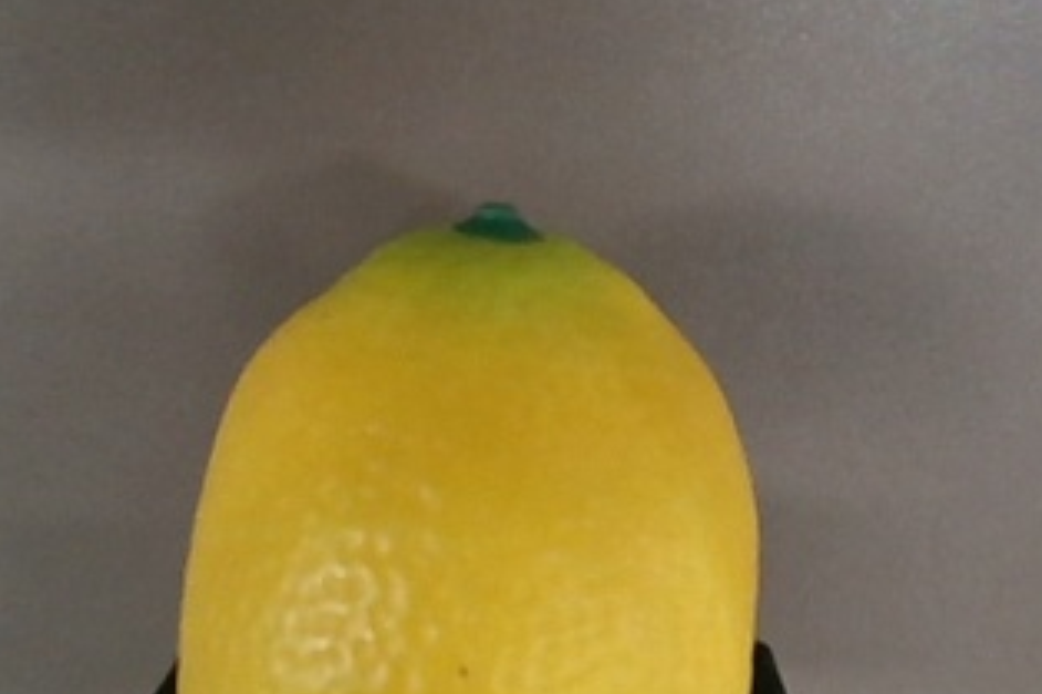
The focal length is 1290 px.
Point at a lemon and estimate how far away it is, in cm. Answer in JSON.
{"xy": [469, 615], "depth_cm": 10.9}
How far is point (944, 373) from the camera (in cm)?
17.7
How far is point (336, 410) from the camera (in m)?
0.119
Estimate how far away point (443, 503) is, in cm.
11.2
